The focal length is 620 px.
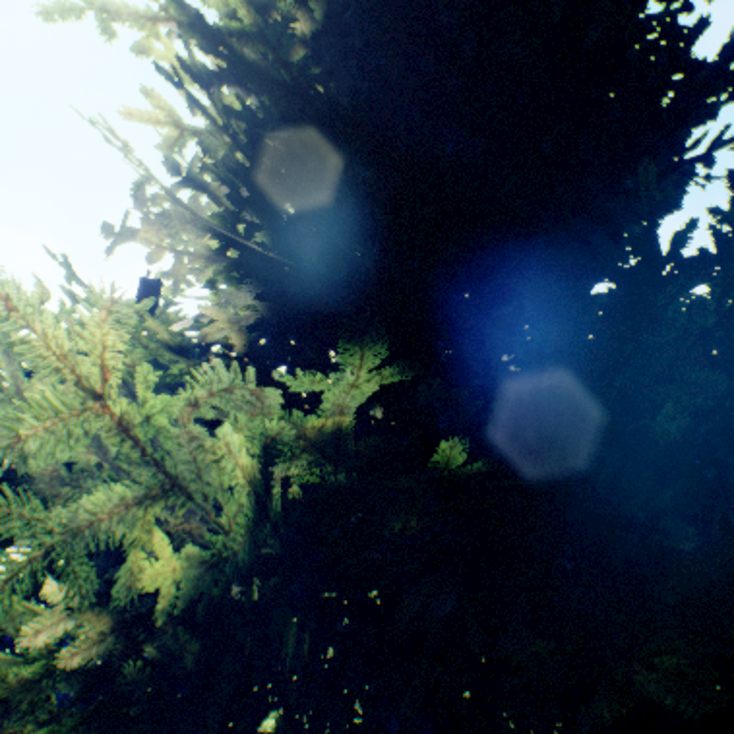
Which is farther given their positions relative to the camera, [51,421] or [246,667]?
[246,667]

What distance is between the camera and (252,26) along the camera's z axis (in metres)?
2.57

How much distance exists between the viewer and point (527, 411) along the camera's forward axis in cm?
237

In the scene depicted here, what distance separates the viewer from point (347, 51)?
2.74m

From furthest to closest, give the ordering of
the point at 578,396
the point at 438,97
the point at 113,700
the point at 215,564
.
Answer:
the point at 438,97, the point at 113,700, the point at 578,396, the point at 215,564

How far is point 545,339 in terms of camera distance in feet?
6.68

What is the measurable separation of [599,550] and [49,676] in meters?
2.09

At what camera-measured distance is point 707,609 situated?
2558 millimetres

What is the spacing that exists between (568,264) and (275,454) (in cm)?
249

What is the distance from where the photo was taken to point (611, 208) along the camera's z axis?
319 centimetres

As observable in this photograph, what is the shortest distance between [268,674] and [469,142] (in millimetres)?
2843

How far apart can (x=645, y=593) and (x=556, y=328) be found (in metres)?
1.30

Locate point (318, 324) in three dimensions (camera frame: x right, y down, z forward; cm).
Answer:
(-25, -25, 333)

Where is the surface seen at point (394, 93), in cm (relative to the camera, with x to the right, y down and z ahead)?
(12, -120, 257)

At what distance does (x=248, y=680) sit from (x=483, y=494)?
1.08 m

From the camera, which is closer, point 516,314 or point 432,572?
point 432,572

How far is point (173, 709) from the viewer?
5.76 feet

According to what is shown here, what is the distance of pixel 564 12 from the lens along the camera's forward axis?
2.34m

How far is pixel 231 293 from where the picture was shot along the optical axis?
3.36m

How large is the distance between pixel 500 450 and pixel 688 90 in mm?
2236

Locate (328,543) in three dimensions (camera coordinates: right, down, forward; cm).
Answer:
(-10, 50, 190)

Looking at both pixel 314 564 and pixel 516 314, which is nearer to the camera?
pixel 314 564

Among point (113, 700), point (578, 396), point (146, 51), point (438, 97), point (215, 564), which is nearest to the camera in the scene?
point (215, 564)
